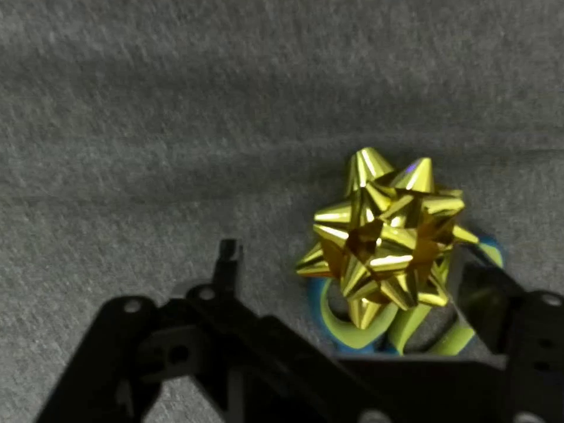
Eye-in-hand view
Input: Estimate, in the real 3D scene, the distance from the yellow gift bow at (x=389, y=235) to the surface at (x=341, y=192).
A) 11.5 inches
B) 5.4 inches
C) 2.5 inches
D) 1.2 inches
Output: D)
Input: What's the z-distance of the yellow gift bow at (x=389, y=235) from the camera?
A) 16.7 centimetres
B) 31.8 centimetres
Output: A)
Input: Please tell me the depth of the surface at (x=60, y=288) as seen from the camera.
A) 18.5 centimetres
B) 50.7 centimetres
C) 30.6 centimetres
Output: A)
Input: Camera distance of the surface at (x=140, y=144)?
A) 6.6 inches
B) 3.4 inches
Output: A)
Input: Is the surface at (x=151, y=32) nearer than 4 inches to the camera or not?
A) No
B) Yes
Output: A)
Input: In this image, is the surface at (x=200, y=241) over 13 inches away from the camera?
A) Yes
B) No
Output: B)
